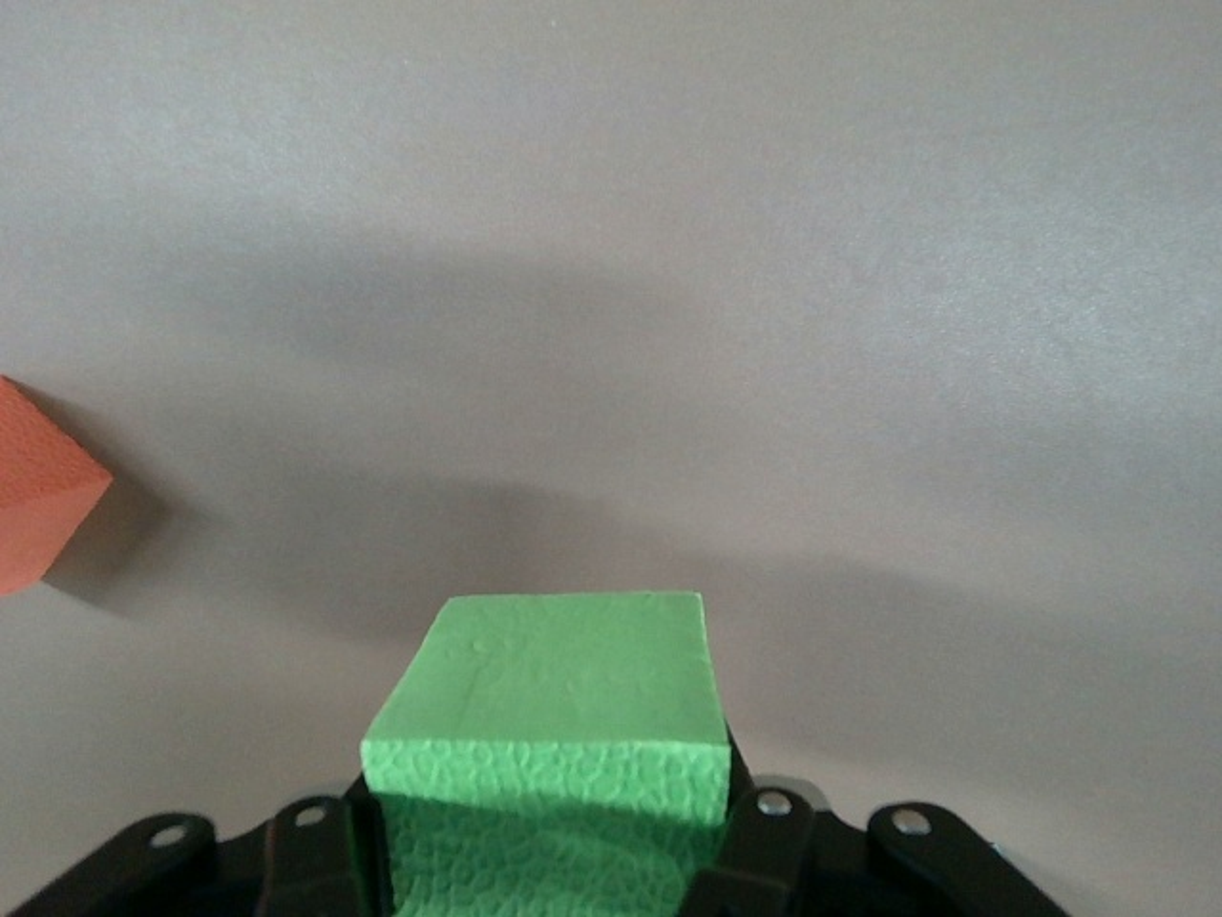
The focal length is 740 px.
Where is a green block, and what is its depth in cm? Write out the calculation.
Location: (545, 755)
Opposite edges: (361, 754), (728, 754)
Size in the image = 728 - 361 = 367 px
Actual size ≈ 5.9 cm
Depth = focal length * actual size / size in the image = 740 * 5.9 / 367 = 11.9 cm
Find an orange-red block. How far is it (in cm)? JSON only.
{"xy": [52, 482], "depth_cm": 26.4}
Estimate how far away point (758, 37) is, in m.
0.22
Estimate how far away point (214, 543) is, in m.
0.29
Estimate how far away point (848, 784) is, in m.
0.28
